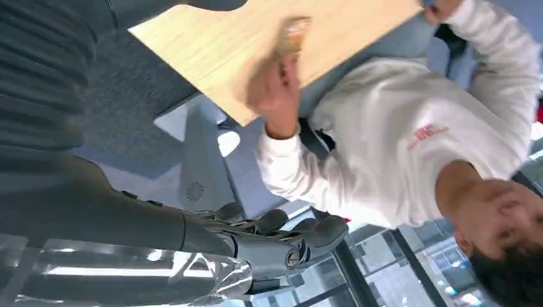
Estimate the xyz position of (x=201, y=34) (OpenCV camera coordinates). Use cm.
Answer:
(-10.4, -17.8, 40.7)

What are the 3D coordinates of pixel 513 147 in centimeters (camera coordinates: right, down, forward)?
(48.9, -1.6, 55.5)

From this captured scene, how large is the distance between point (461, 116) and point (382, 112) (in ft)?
0.512

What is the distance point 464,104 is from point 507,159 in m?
0.137

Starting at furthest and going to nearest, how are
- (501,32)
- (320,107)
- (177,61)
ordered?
(320,107) → (501,32) → (177,61)

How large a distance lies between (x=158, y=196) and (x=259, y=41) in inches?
78.44

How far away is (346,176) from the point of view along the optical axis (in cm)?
66.3

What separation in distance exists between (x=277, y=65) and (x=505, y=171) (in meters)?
0.504

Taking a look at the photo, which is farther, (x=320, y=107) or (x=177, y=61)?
(x=320, y=107)

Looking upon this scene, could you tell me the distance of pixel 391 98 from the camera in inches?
24.90

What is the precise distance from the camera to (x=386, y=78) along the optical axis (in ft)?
2.143

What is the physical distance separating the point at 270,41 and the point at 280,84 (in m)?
0.074

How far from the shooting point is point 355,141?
2.188 ft

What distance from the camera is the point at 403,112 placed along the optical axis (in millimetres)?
611

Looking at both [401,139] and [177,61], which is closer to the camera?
[177,61]

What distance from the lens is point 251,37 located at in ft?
1.460

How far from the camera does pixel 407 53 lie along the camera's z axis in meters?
0.685

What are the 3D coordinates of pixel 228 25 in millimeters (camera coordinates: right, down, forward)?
(-65, -194, 413)

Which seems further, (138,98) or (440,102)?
(138,98)

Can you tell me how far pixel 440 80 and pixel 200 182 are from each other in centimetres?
101.5

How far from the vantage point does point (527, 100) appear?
56.7 centimetres

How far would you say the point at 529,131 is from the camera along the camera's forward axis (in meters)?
0.562

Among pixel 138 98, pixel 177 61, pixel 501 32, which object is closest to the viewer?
pixel 177 61
